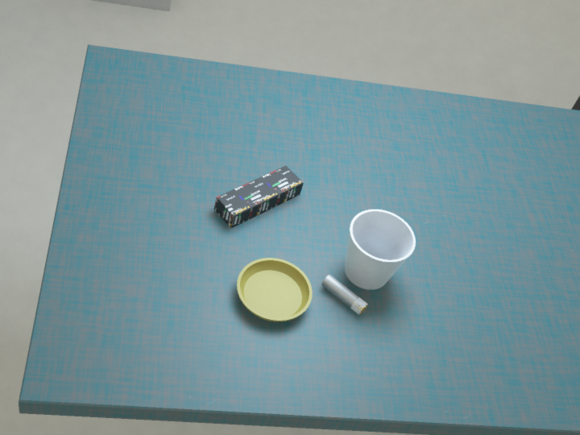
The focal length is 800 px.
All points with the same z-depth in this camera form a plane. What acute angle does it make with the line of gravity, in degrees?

47 degrees.

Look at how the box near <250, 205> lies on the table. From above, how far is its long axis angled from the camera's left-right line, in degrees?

40 degrees.

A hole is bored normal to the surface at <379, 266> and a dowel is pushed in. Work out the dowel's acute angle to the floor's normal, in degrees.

80 degrees.

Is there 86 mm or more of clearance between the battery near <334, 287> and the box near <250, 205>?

Yep.

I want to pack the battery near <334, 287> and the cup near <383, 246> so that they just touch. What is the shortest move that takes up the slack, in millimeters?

20 mm.

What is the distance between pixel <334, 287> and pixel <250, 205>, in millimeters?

165 mm.

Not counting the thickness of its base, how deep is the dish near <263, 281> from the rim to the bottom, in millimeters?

13 mm.

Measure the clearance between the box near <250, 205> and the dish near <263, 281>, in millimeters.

71 mm.

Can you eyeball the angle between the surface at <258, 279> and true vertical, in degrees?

90 degrees.

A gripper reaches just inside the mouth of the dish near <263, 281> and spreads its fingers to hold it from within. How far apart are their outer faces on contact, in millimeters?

91 mm.

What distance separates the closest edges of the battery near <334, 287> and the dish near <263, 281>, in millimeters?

20 mm.

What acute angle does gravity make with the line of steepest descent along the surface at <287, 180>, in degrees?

90 degrees.

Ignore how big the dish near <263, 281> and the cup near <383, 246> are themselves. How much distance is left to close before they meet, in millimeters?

60 mm.

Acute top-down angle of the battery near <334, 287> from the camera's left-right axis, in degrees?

40 degrees.

